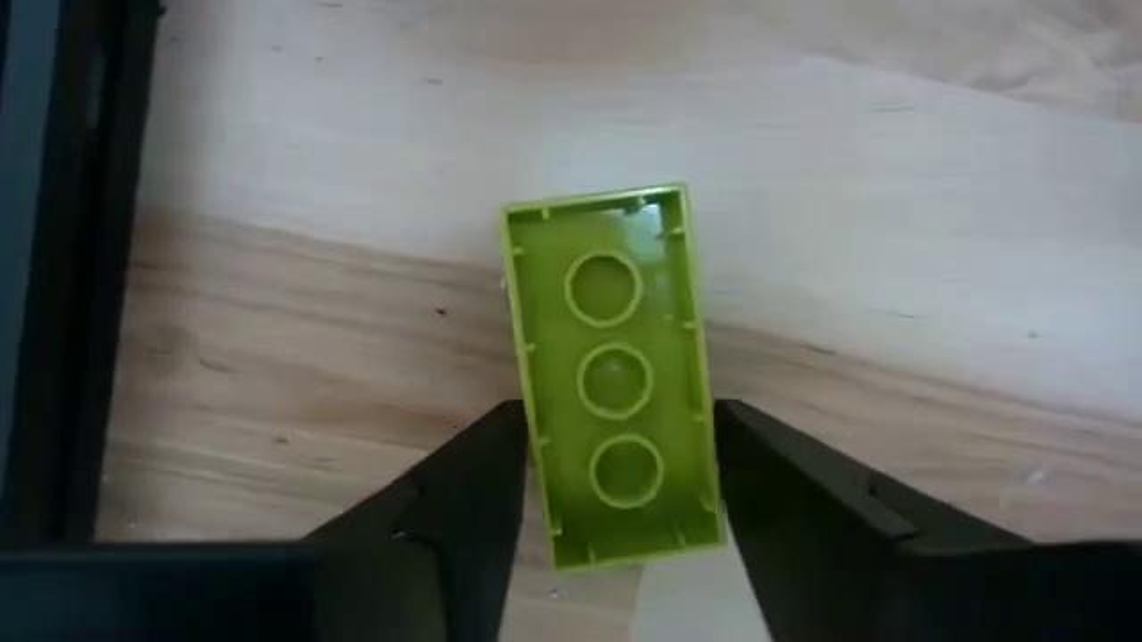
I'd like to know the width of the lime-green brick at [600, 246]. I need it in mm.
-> 31 mm.
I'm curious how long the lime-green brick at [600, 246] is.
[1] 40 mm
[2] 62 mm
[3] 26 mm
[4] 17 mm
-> 2
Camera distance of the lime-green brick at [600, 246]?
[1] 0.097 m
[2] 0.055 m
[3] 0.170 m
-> 1
